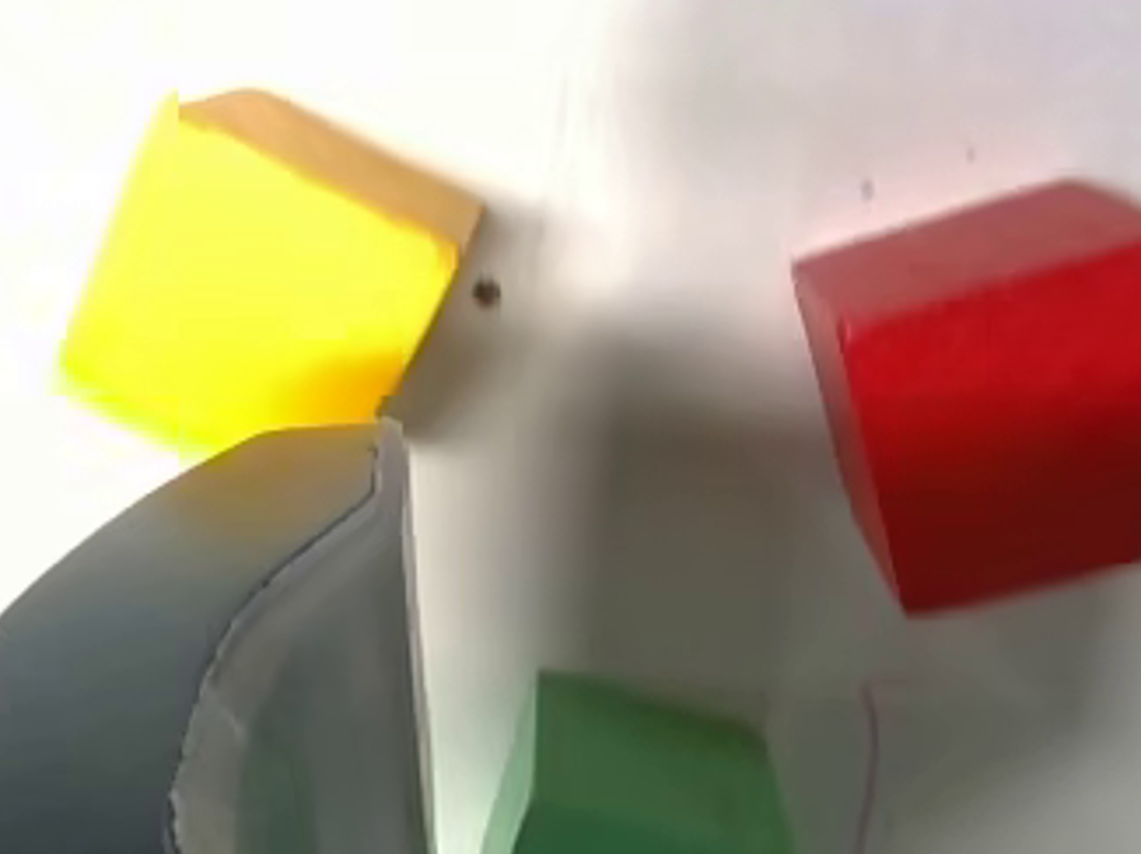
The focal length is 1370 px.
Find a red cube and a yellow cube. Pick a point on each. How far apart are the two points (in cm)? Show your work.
Red cube: at (1016, 393), depth ≈ 16.1 cm
Yellow cube: at (260, 274), depth ≈ 16.7 cm
Difference in the image plane ≈ 9.1 cm
Depth difference = 16.7 - 16.1 = 0.6 cm
Distance = √(difference in the image plane² + depth difference²) = √(9.1² + 0.6²) = 9.1 cm
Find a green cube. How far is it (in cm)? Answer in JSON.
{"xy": [631, 838], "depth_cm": 19.4}
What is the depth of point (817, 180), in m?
0.19
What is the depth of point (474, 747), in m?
0.23
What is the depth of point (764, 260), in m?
0.20
